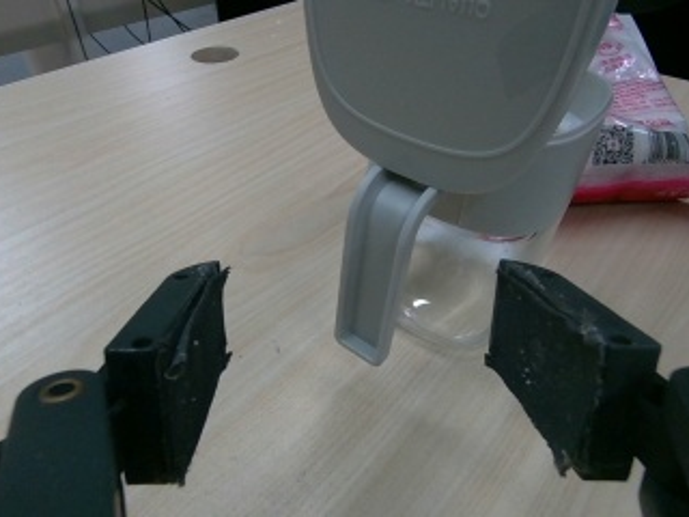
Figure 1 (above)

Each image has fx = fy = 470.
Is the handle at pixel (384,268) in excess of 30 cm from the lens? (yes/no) no
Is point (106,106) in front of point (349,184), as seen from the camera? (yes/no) no
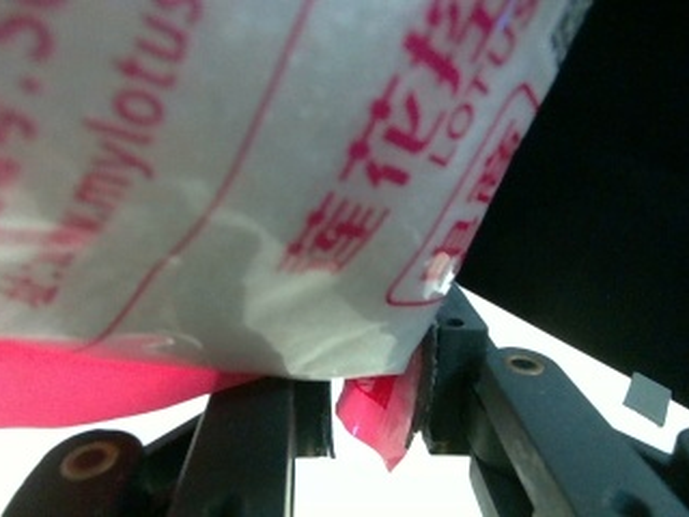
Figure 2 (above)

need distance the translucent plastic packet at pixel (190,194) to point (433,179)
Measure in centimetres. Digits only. 3.7
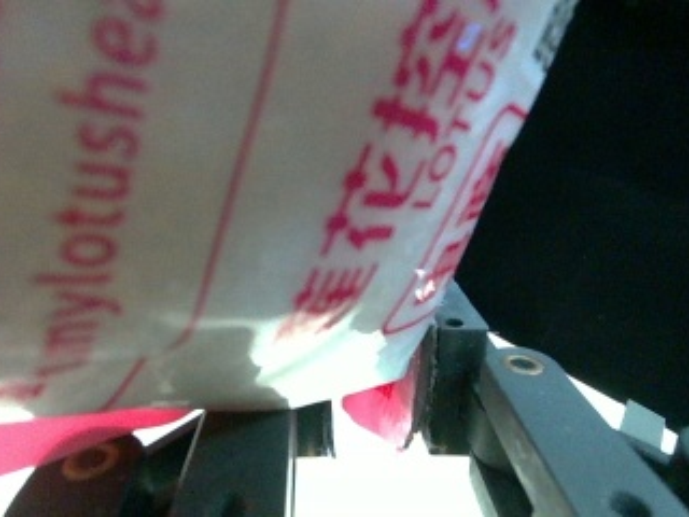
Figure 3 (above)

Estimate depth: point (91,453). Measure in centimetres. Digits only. 6.0
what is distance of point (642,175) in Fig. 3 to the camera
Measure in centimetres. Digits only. 23.9
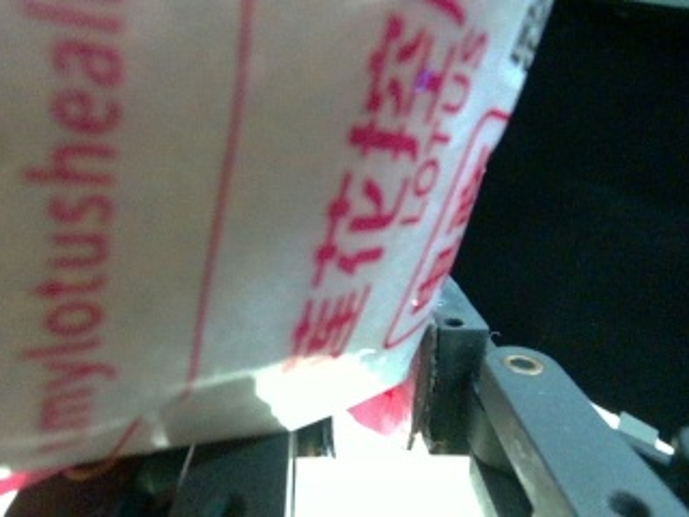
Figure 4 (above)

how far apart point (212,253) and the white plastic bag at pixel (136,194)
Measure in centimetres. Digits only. 0.9
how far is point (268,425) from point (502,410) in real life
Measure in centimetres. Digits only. 3.3
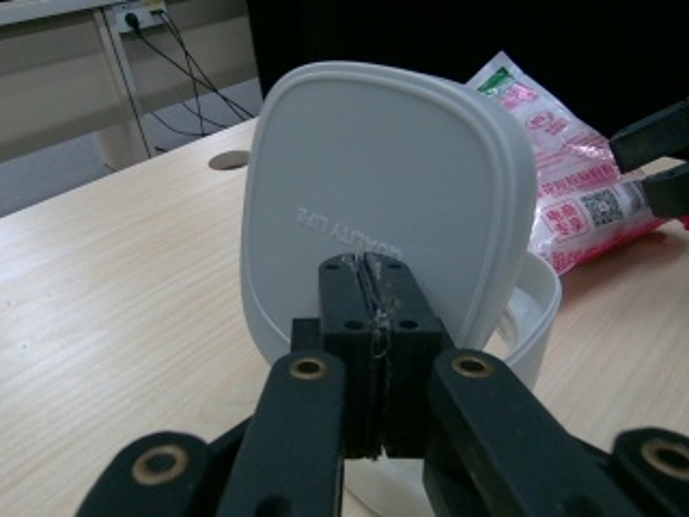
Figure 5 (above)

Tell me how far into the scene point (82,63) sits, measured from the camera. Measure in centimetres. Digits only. 140.5
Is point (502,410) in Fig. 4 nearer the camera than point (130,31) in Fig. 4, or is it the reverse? point (130,31) in Fig. 4
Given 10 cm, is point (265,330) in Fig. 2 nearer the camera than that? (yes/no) yes
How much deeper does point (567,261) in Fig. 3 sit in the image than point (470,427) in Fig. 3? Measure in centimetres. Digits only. 18.2
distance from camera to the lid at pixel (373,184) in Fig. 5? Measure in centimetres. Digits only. 11.5
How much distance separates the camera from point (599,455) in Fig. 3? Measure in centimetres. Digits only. 5.6
